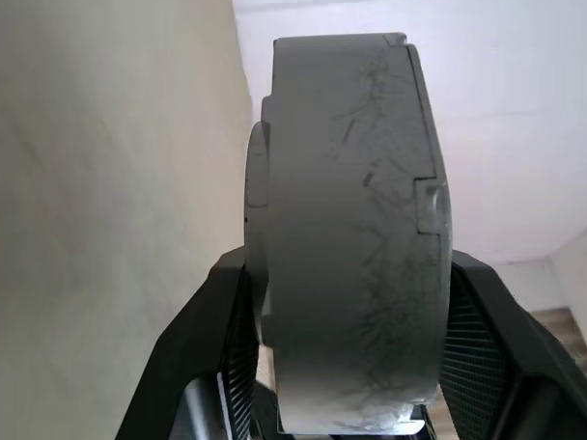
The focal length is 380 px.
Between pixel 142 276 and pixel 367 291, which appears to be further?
pixel 142 276

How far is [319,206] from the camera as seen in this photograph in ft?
0.233

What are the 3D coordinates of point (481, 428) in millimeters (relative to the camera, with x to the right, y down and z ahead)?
(33, 37, 66)

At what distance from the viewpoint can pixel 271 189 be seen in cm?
7.3

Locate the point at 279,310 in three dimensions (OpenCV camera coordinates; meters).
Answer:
(-0.002, 0.017, 0.070)

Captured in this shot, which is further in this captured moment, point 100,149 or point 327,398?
point 100,149

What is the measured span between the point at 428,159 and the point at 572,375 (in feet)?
0.143

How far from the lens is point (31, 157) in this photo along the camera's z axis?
118 mm

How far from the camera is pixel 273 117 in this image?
81mm

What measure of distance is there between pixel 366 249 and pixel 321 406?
0.036 m

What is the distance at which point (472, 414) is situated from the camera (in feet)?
0.227

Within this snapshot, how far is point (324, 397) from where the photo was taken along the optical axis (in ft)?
0.254

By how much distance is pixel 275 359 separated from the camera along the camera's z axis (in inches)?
2.86

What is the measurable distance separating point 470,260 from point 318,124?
0.045 meters

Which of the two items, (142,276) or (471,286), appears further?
(142,276)

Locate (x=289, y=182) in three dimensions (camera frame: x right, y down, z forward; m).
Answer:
(-0.001, -0.007, 0.073)

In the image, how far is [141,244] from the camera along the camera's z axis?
0.200 metres

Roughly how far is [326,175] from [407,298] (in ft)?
0.090

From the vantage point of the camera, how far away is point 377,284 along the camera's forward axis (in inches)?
2.71
